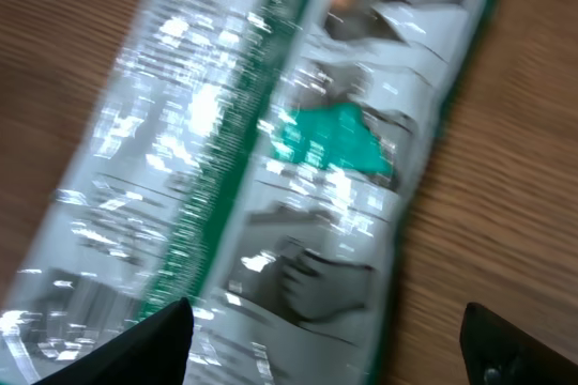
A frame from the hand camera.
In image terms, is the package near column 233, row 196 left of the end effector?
Yes.
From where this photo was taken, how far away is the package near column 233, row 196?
Approximately 0.121 meters.
